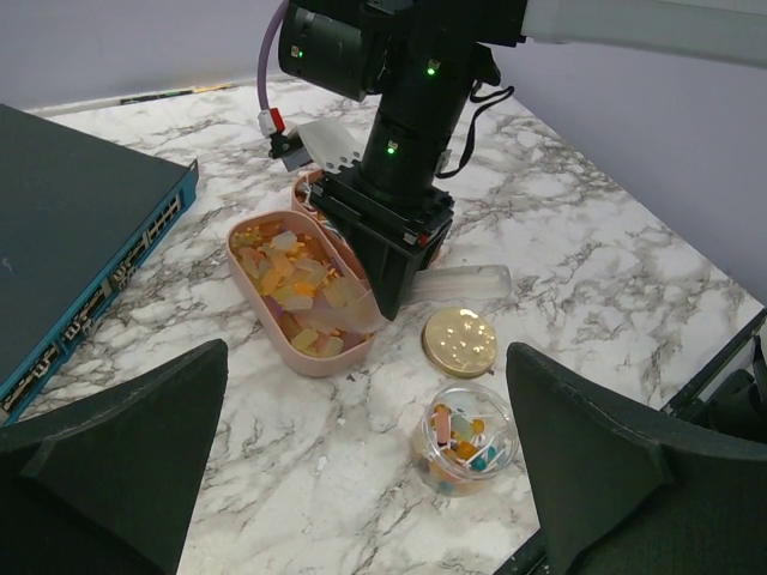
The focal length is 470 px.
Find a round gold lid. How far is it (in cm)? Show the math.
Location: (459, 340)
Endpoints: (422, 343), (496, 343)
Apparent span = 496 - 422 = 74 px
True span ~ 8.4 cm
Depth = focal length * true span / apparent span = 470 * 8.4 / 74 = 53.4 cm
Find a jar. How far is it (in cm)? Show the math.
Location: (459, 458)
Endpoints: (424, 413), (504, 468)
Apparent span = sqrt((504 - 424)**2 + (468 - 413)**2) = 97 px
True span ~ 8.6 cm
Depth = focal length * true span / apparent span = 470 * 8.6 / 97 = 41.7 cm
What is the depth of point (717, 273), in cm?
70.0
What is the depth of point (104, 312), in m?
0.449
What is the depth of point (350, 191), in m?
0.347
